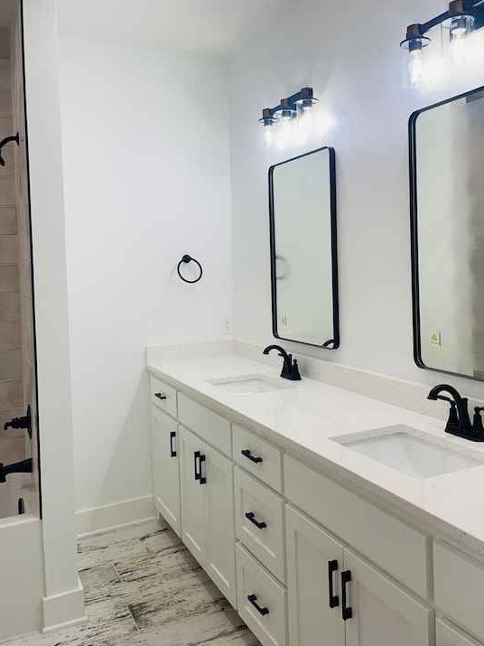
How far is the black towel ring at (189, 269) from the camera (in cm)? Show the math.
Edge pixels: (188, 254), (188, 284)
Actual span ≈ 17.2 cm
Span in the image = 284 - 254 = 30 px
Focal length ≈ 580 px
Depth = focal length · actual span / span in the image = 580 · 17.2 / 30 = 332.5 cm
